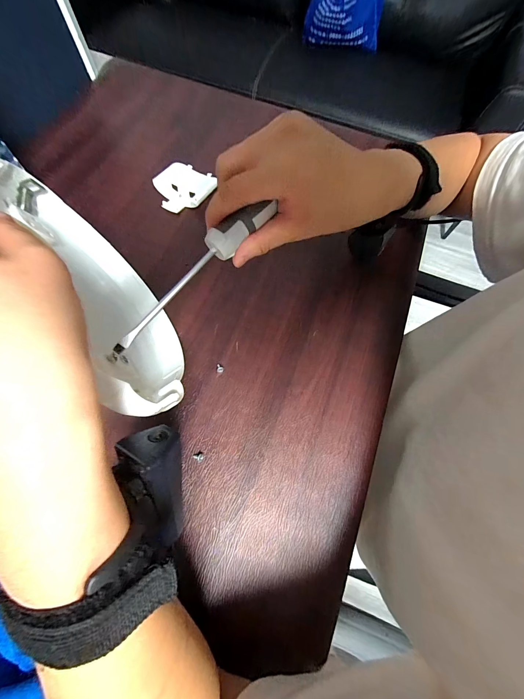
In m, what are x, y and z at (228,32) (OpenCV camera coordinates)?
(-0.127, -1.196, 1.057)

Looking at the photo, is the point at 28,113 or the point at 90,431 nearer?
the point at 90,431

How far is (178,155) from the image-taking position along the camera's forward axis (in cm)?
41.2

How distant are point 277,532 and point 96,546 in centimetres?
19.2

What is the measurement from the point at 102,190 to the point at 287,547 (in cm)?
49.1

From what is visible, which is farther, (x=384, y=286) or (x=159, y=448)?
(x=384, y=286)

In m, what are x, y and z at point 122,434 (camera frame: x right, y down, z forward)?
(-0.085, 0.052, 0.172)

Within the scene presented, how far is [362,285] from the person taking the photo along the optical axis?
0.34m

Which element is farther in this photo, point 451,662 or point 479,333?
point 479,333

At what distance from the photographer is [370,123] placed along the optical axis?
1080mm

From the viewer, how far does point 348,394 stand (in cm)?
30.5

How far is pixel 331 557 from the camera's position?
25.1cm

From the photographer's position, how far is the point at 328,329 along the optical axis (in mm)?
331

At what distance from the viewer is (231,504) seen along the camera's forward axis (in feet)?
0.86

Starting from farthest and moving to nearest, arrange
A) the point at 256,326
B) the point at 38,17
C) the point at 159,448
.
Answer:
1. the point at 38,17
2. the point at 256,326
3. the point at 159,448

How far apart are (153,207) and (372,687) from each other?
0.50m

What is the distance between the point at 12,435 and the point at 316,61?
159.2cm

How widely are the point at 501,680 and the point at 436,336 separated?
0.25 m

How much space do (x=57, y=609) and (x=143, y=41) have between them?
1.87 m

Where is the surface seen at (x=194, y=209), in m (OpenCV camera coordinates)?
(-0.093, -0.192, 0.384)

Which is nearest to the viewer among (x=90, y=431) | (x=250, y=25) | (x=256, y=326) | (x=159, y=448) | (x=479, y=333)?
(x=90, y=431)

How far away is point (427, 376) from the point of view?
29.3 cm

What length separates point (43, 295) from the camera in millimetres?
109
